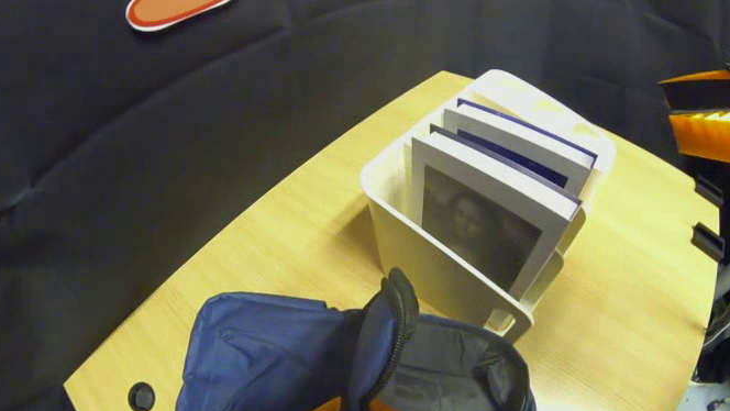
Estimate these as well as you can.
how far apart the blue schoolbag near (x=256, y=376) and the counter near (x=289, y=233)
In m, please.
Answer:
0.284
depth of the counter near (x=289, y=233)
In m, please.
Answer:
0.557
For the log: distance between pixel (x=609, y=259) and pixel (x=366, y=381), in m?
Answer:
0.503
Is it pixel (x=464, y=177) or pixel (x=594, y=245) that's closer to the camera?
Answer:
pixel (x=464, y=177)
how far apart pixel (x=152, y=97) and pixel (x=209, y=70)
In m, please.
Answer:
0.074
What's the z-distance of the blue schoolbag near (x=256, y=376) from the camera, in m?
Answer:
0.319
